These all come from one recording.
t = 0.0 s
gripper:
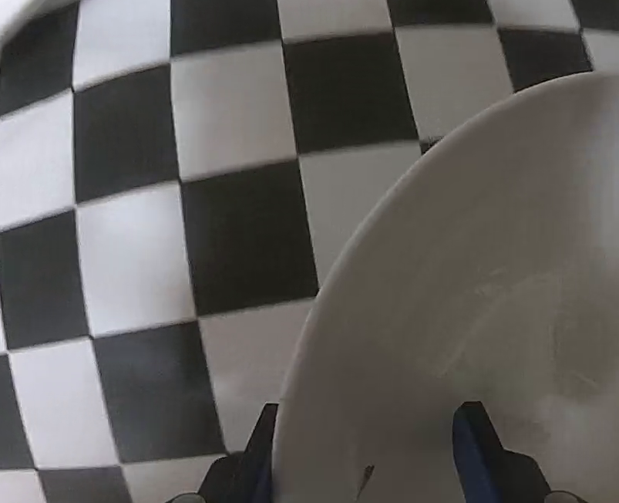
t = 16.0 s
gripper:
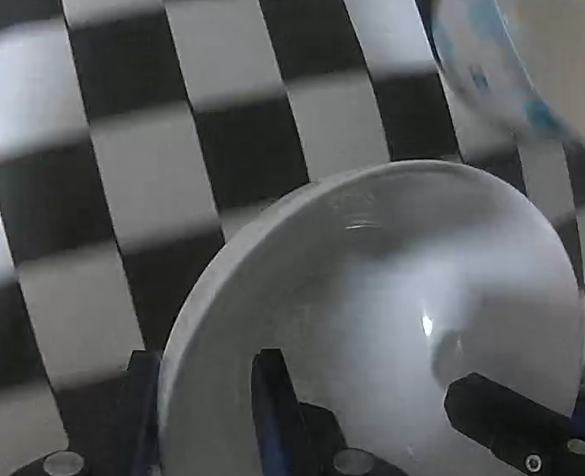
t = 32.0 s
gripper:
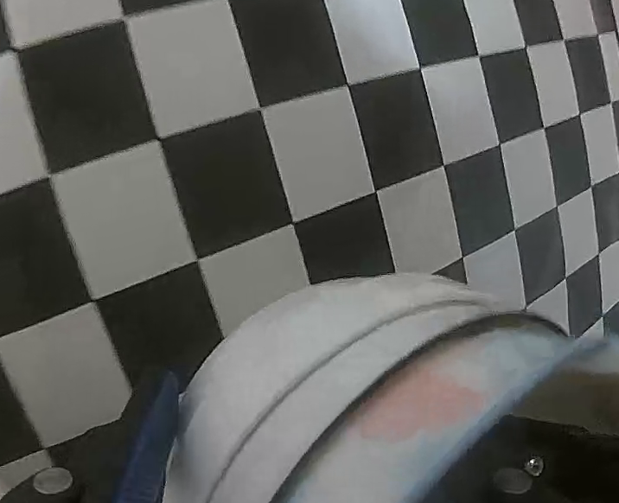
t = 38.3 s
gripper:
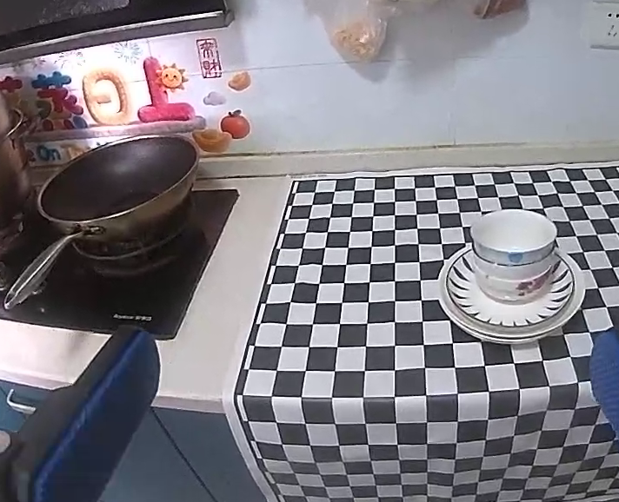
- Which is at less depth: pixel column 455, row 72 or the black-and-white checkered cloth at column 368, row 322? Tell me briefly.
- Closer: the black-and-white checkered cloth at column 368, row 322
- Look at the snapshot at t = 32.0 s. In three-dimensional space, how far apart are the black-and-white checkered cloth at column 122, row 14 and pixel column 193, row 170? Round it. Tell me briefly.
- It's about 6 cm.
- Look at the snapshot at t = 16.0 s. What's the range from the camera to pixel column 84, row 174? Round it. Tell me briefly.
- 17 cm.
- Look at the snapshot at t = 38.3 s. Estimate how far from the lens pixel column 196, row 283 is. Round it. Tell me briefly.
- Maybe 82 cm.
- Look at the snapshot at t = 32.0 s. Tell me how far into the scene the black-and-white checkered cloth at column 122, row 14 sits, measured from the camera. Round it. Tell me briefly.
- 15 cm, roughly.
